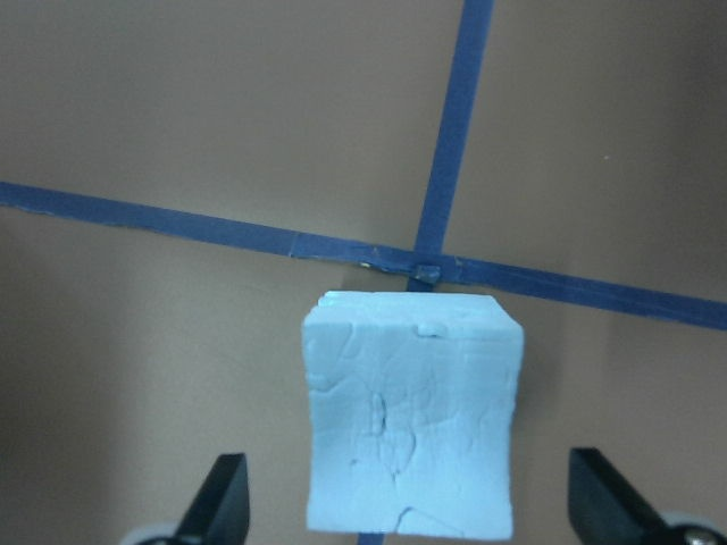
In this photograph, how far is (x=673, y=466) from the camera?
0.20m

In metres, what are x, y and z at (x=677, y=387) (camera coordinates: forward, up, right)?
(0.191, -0.043, 0.112)

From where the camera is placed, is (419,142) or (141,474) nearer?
(419,142)

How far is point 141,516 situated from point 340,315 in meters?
0.14

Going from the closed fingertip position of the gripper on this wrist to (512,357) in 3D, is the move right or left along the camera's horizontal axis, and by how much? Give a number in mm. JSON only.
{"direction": "right", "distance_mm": 26}

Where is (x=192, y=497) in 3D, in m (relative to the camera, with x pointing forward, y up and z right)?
(0.212, -0.093, -0.072)

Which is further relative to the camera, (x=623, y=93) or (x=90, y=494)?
(x=90, y=494)

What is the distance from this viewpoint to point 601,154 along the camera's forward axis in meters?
0.18

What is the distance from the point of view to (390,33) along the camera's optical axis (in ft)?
0.60

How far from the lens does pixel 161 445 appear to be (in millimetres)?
210

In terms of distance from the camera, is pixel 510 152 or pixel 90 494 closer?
pixel 510 152

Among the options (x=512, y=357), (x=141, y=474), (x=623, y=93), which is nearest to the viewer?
(x=512, y=357)

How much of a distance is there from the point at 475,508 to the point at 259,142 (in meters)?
0.14

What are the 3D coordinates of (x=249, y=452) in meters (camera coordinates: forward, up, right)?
(0.208, -0.073, -0.048)

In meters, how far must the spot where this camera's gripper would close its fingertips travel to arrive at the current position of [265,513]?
0.08

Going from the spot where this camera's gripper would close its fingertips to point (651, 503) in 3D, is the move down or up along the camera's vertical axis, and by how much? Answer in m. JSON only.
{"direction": "down", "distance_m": 0.029}

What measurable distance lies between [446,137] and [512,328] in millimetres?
81

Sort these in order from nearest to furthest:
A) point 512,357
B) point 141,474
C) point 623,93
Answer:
point 512,357 < point 623,93 < point 141,474

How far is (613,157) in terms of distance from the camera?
183 mm

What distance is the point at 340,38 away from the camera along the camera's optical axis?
18.6 cm

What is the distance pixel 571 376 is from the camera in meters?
0.19

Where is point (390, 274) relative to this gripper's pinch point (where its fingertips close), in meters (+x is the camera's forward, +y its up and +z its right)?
(0.034, 0.058, -0.003)

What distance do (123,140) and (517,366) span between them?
6.35 inches

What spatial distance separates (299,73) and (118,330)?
12.1cm

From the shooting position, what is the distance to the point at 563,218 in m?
0.19

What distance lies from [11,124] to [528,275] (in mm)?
202

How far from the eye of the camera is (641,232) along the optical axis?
185 mm
